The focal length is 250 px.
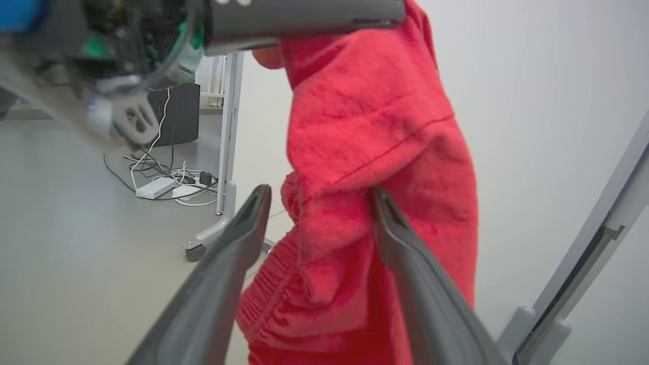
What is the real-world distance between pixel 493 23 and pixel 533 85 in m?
0.152

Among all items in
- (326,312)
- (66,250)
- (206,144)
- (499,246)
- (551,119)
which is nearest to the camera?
(326,312)

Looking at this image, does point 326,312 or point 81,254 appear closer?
point 326,312

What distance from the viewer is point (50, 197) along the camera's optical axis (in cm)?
98.0

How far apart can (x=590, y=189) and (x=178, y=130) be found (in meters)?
2.213

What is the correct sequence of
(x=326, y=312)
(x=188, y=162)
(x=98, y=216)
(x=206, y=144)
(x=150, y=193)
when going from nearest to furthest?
1. (x=326, y=312)
2. (x=98, y=216)
3. (x=150, y=193)
4. (x=188, y=162)
5. (x=206, y=144)

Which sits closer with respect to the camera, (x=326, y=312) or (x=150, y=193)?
(x=326, y=312)

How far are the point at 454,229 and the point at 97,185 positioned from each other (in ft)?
5.070

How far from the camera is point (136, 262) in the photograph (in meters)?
0.776

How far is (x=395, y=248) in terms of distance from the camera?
77 mm

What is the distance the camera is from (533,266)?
0.560 m

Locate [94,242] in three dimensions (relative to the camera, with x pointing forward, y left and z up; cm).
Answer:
(81.6, 78.9, -21.5)

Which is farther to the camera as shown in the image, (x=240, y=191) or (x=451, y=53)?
(x=240, y=191)

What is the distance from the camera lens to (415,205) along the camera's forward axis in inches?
4.23

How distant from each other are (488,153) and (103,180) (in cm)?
161.5

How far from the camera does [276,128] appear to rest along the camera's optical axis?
78.3cm

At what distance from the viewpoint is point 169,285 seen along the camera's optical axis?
726 millimetres

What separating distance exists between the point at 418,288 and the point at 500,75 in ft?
2.023

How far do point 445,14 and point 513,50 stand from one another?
16.1 centimetres

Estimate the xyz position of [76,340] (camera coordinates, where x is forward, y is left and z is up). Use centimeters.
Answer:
(52.5, 56.8, -37.0)

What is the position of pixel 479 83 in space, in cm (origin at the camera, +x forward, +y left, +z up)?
(52.9, -33.8, 21.0)

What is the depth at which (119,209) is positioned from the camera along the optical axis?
39.91 inches

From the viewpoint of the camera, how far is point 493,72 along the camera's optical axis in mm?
513
